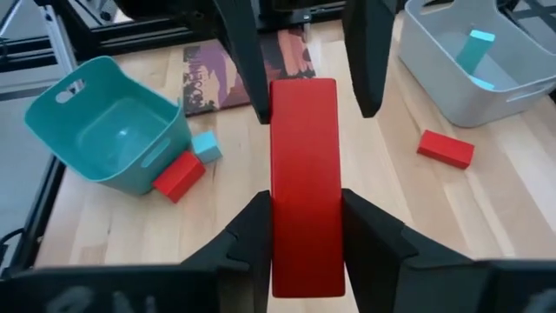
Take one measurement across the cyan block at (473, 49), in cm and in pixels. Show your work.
Real size ≈ 3.0 cm
Opposite edges: (463, 44), (483, 55)
Size in the image = sqrt((483 - 463)^2 + (55 - 44)^2) = 23 px
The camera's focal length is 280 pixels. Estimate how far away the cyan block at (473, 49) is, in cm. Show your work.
Distance from the camera = focal length * real size / size in the image = 280 * 3.0 / 23 = 36.5 cm
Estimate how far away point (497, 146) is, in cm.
36.4
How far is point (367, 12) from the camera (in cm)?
10.8
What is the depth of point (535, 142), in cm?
36.1
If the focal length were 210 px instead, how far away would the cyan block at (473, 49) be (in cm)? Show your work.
Distance from the camera = focal length * real size / size in the image = 210 * 3.0 / 23 = 27.4 cm
